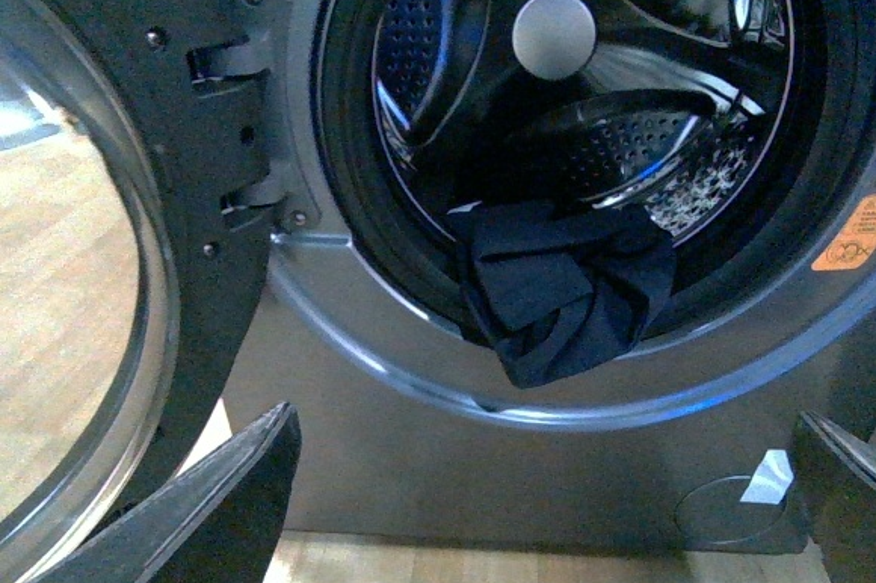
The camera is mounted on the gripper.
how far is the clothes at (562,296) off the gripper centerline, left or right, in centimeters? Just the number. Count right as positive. 5.2
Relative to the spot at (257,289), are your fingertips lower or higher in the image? lower
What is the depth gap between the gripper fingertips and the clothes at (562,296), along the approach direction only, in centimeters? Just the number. 33.8
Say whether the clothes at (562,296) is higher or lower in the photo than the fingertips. higher
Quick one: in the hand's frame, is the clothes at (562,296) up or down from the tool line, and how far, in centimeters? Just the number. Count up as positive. -15.8
